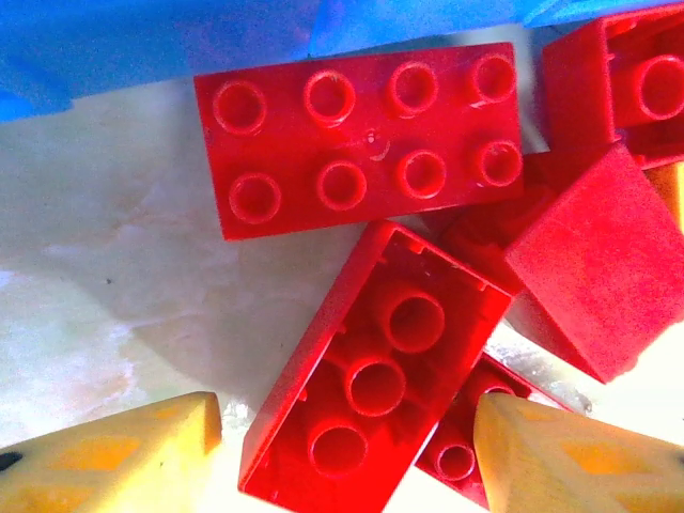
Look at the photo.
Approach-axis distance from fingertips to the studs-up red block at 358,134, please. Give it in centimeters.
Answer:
Around 1.3 cm to go.
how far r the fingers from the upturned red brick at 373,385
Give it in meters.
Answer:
About 0.007 m.
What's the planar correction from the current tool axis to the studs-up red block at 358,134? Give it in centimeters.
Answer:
Shift 0.2 cm right and 5.4 cm up.
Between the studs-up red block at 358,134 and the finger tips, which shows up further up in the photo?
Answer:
In the photo, the studs-up red block at 358,134 appears further up.
